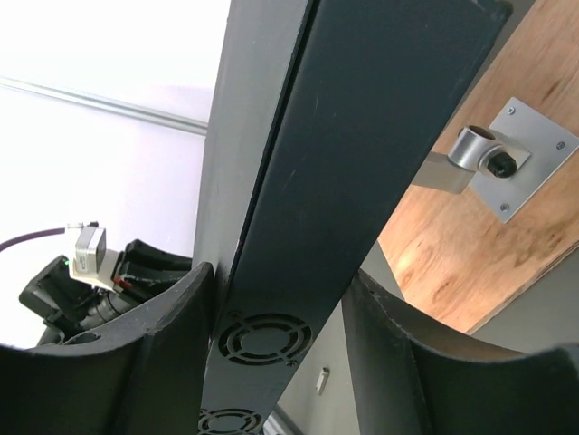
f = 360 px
the small metal bracket located at 549,144 side relative to gripper (left/right): right
end effector approach distance the small metal bracket located at 549,144: 19 cm
